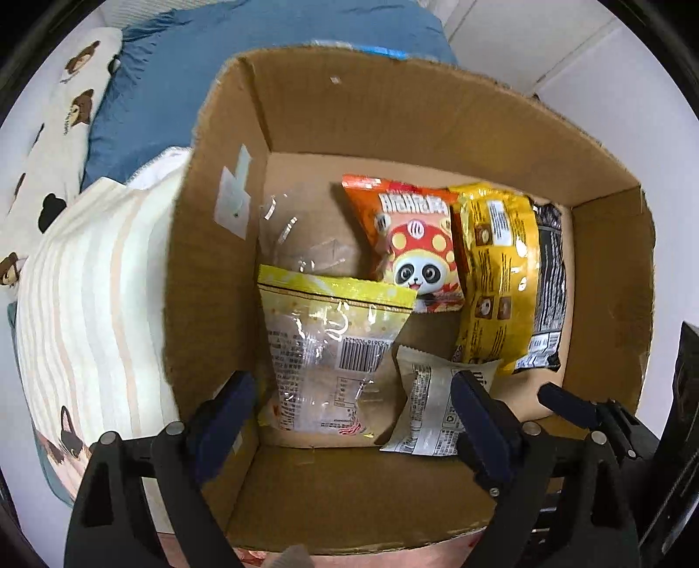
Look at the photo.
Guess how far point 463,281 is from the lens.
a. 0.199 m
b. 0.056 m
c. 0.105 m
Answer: a
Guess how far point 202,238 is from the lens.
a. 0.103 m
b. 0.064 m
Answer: a
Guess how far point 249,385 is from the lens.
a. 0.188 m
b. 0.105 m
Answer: b
